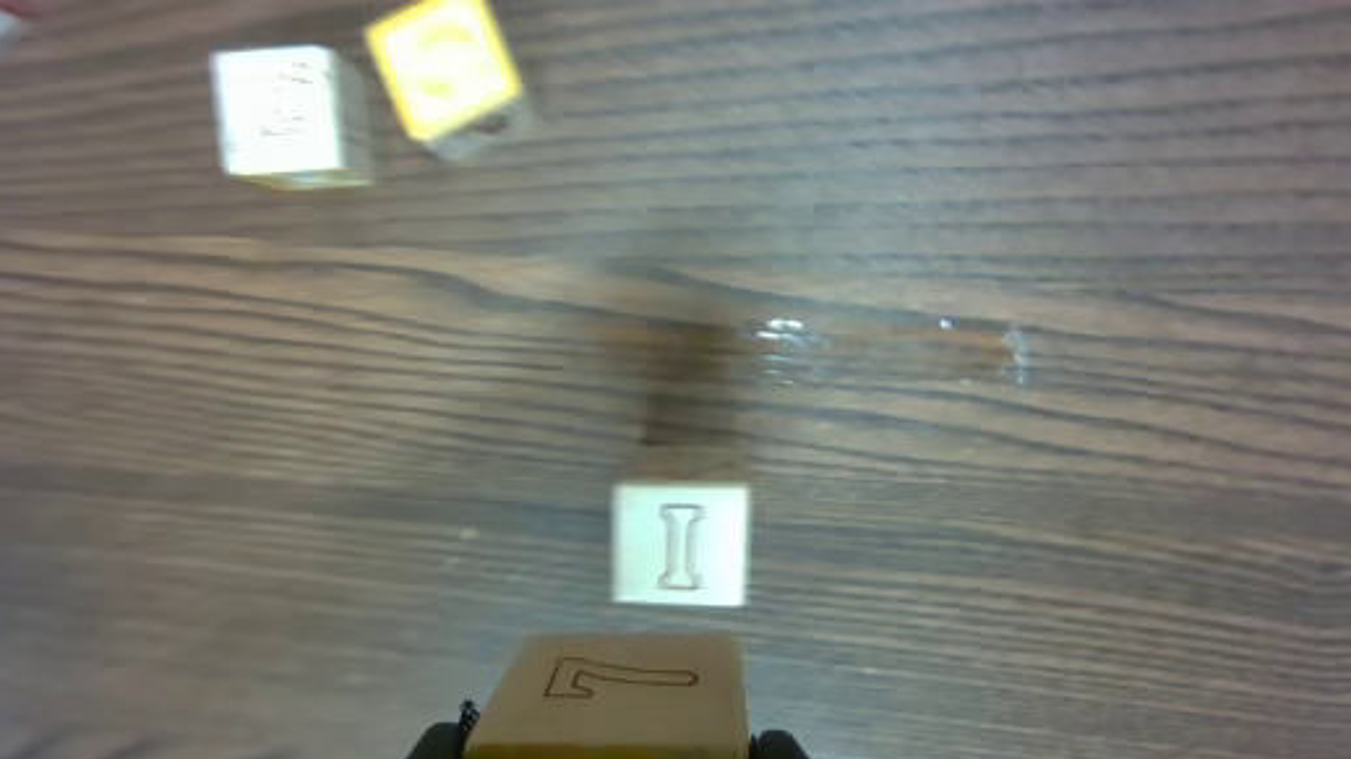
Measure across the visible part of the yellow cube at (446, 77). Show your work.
True span ≈ 3.2 cm
Edge pixels: (392, 101), (507, 51)
Span in pixels = √((507 − 392)² + (101 − 51)²) = 125 px
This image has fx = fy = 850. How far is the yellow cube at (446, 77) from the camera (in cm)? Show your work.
Depth = focal length × true span / span in pixels = 850 × 3.2 / 125 = 21.8 cm
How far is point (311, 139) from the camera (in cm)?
21.7
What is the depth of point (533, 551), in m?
0.26
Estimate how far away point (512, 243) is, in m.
0.25
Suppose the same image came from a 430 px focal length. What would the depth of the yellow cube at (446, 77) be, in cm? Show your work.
Depth = focal length × true span / span in pixels = 430 × 3.2 / 125 = 11.0 cm
